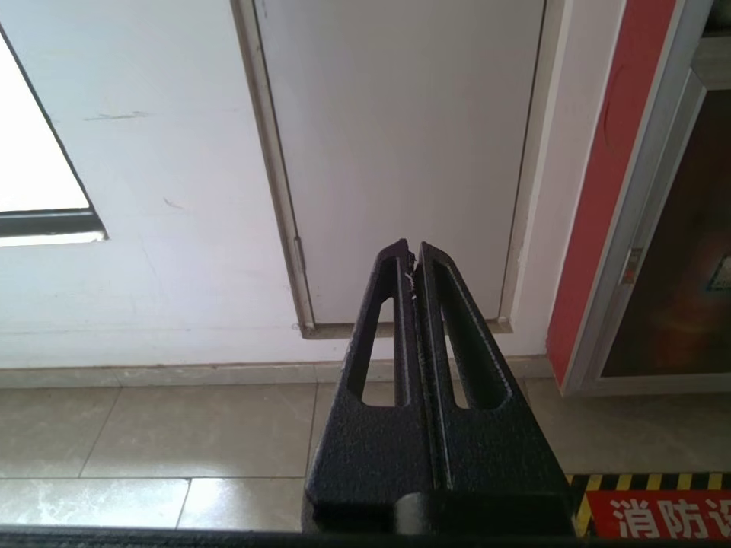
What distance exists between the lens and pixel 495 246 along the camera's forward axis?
3.910 ft

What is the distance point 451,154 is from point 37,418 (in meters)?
1.385

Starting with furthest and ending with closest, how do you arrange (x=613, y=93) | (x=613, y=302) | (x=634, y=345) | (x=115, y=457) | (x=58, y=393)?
(x=58, y=393)
(x=115, y=457)
(x=634, y=345)
(x=613, y=302)
(x=613, y=93)

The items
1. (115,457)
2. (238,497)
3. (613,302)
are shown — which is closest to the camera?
(613,302)

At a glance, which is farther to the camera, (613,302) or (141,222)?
(141,222)

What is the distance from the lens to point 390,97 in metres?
0.967

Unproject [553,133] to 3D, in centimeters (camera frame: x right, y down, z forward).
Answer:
(36.7, -27.6, 96.9)

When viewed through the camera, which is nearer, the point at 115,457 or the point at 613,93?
the point at 613,93

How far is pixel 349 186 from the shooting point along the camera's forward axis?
3.594ft

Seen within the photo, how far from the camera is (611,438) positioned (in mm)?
1263

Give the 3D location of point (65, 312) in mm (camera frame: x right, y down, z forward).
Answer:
(-813, 104, 1340)

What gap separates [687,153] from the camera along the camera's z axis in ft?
2.605

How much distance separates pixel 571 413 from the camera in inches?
52.00

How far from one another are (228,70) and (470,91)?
0.456 meters

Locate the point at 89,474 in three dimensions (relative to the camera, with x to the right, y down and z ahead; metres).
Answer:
(-0.731, 0.531, 1.302)

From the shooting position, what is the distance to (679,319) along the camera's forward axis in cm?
104.1

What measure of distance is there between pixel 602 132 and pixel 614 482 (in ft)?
2.716

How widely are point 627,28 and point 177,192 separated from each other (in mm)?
912

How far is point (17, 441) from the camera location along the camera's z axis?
4.572 feet

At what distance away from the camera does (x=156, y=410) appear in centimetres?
142.7

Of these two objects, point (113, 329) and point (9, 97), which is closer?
point (9, 97)

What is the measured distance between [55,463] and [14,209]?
68.3 cm

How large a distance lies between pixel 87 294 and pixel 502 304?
1.091 m
